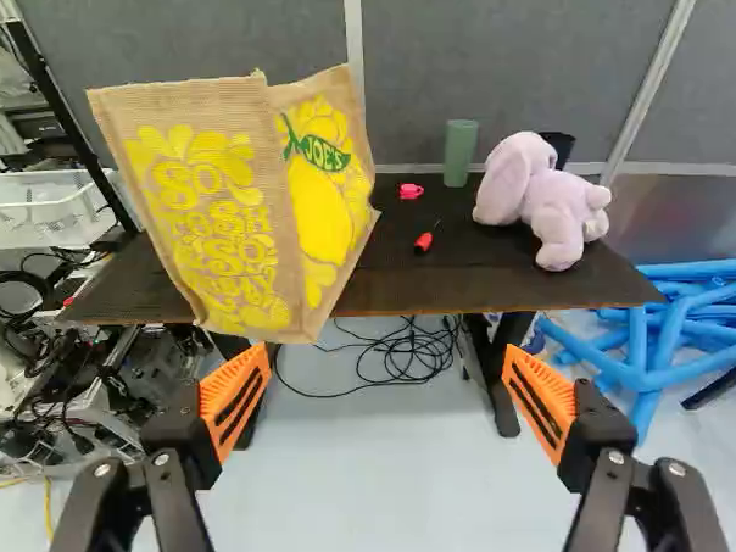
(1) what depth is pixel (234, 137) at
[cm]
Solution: ~26.5 cm
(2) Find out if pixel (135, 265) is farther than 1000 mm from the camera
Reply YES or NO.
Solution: NO
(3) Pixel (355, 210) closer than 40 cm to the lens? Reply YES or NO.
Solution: NO
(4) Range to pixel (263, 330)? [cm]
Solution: ~37.3 cm
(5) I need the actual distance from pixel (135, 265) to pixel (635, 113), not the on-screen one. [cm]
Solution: ~137.4 cm
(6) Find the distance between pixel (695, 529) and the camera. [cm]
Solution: ~7.1 cm
